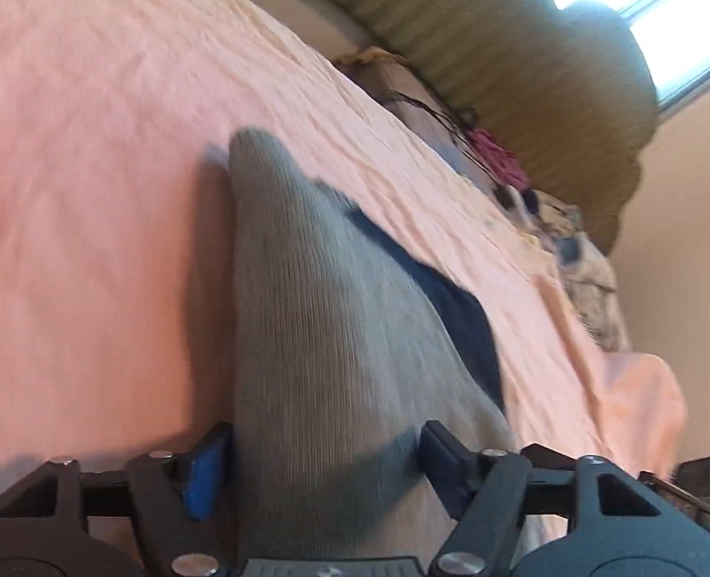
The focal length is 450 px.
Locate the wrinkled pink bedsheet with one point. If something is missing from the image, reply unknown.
[33, 163]
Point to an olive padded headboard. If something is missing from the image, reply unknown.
[505, 60]
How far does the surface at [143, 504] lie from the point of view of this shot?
approximately 7.1 cm
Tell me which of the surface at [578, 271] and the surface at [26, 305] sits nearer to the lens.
the surface at [26, 305]
